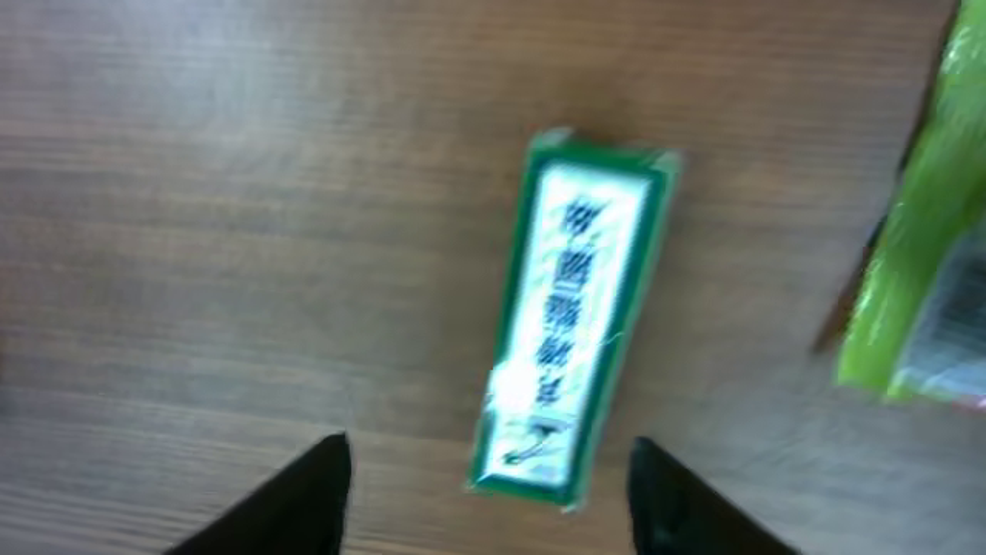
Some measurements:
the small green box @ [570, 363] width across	3.2 cm.
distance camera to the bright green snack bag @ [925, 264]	12.2 cm.
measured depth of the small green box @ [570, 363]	12.6 cm.
